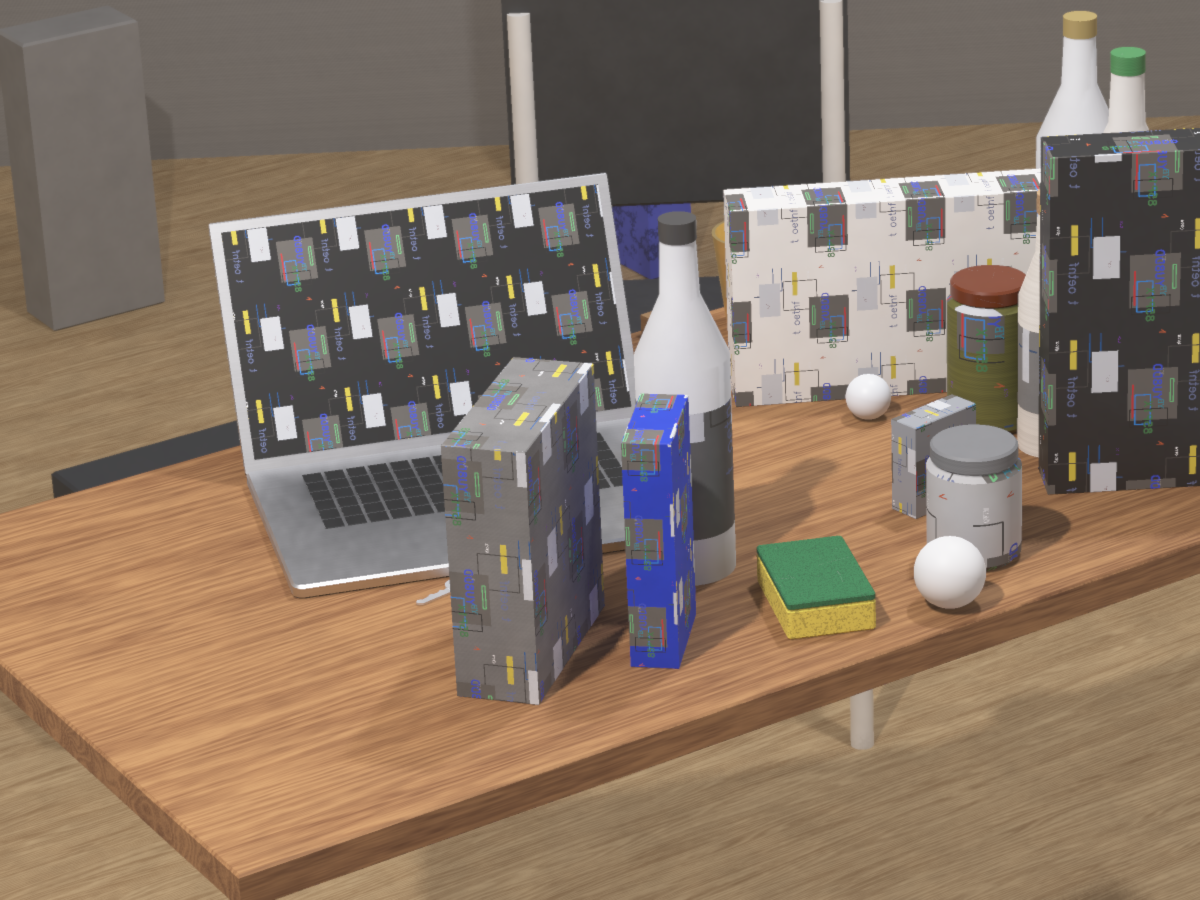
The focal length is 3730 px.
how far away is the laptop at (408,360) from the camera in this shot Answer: Somewhere near 324 centimeters.
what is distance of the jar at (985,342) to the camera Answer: 319 centimeters, roughly.
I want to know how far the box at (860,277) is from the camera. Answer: Roughly 327 centimeters from the viewpoint.
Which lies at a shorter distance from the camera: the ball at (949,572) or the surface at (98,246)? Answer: The ball at (949,572), by the look of it.
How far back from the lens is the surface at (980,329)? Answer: About 319 centimeters from the camera.
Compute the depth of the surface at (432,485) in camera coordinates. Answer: Roughly 316 centimeters from the viewpoint.
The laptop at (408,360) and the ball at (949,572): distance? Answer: Roughly 58 centimeters.
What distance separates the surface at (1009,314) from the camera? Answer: I'd say 319 centimeters.
